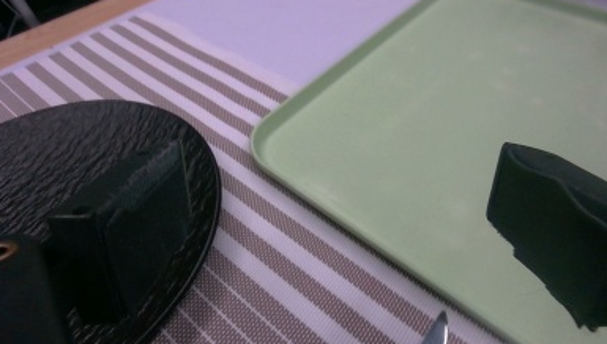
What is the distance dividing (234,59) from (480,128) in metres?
0.23

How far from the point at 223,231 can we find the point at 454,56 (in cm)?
27.1

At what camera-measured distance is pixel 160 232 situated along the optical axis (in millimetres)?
77

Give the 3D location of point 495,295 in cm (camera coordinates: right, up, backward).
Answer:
(10.7, -6.9, -18.6)

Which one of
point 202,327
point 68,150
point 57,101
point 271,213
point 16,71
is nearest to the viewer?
point 202,327

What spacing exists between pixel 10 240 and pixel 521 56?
1.287 feet

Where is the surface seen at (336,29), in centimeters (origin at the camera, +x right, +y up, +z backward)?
(3.6, 15.6, -37.3)

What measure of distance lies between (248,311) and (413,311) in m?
0.09

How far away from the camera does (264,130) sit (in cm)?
26.4

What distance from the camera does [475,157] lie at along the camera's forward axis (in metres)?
0.25

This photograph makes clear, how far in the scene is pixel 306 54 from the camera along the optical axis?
34.3 centimetres

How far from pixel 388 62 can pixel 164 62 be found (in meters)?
0.22

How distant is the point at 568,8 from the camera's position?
1.197 ft

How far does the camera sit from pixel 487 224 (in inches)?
8.40

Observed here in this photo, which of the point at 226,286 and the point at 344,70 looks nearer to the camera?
the point at 226,286

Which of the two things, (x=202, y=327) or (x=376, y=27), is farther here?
(x=376, y=27)

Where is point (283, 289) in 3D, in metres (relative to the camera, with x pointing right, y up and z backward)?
(-0.012, -0.068, -0.198)

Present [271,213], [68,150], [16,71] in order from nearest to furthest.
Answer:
[271,213] < [68,150] < [16,71]

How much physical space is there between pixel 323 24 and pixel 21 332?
0.39 m

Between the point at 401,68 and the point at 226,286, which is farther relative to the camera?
the point at 401,68

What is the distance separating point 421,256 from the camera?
20.3cm

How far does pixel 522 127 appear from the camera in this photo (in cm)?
26.5

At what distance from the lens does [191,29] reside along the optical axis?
0.38 meters
